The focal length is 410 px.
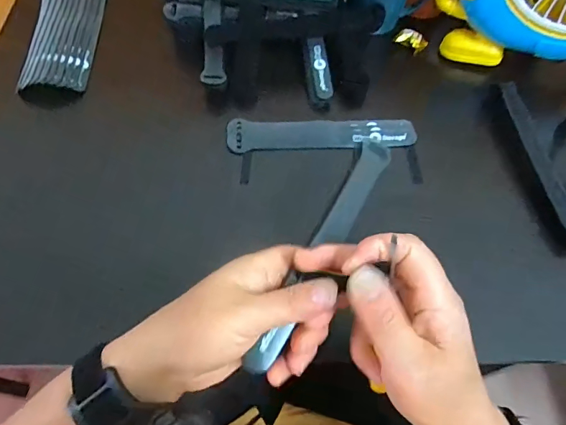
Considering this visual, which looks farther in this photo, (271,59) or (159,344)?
(271,59)

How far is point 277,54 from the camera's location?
0.479 meters

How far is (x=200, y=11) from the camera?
482mm

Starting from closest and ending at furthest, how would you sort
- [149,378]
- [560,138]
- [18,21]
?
[149,378], [560,138], [18,21]

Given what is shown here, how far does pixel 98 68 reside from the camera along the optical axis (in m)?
0.488

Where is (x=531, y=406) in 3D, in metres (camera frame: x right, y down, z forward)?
(0.557, 0.435, 0.927)

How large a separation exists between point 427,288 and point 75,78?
442 millimetres

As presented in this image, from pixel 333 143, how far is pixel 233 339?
0.845ft

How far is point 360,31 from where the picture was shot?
1.592 feet

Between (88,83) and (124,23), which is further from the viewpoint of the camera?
(124,23)

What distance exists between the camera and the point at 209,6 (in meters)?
0.480

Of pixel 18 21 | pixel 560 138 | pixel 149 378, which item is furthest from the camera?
pixel 18 21

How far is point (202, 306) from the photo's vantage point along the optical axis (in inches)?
9.98

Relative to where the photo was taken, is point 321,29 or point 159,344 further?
point 321,29

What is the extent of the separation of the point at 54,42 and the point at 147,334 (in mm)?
406

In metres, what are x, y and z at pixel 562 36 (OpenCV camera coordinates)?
(0.292, -0.185, 0.434)

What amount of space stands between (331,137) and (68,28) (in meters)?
0.349

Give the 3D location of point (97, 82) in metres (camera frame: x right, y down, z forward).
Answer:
(-0.214, -0.150, 0.477)

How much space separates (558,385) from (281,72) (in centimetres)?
106.4

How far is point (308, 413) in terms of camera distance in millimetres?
419

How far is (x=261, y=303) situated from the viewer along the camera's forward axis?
25.5 centimetres

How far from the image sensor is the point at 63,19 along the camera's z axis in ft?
1.669

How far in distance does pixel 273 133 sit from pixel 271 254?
19.8 cm
